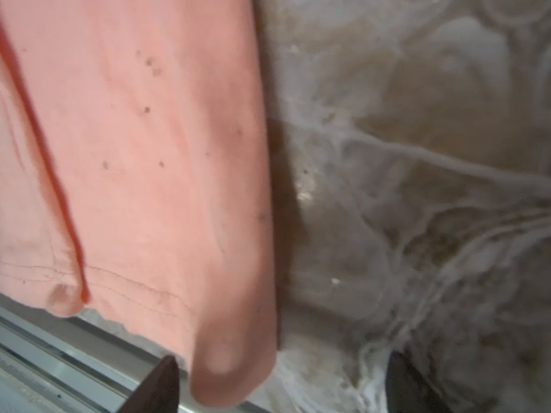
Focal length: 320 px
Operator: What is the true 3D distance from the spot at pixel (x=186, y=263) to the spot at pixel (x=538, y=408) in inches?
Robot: Approx. 3.8 inches
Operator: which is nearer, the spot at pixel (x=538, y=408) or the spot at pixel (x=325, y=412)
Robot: The spot at pixel (x=538, y=408)
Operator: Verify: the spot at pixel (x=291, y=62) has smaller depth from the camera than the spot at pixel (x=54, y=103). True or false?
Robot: True
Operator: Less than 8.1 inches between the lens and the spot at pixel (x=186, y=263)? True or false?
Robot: True
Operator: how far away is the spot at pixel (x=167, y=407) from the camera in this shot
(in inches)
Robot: Approx. 3.5 inches
